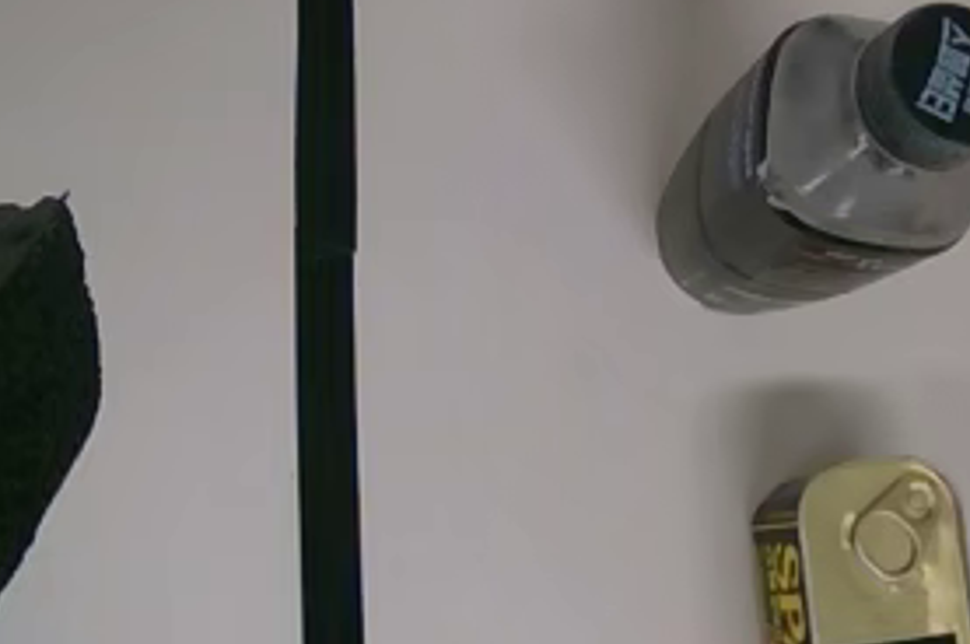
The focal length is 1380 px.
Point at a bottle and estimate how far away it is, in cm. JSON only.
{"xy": [835, 173], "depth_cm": 36.3}
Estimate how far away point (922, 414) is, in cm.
49.1
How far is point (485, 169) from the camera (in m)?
0.471
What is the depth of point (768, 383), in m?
0.478
